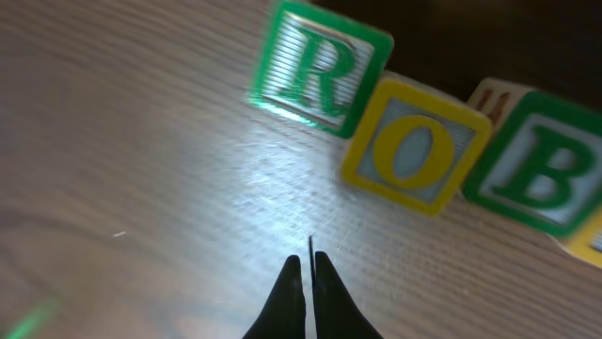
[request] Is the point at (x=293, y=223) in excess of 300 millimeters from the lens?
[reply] No.
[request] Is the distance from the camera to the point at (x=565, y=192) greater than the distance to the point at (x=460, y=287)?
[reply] No.
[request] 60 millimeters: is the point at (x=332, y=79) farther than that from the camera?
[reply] Yes.
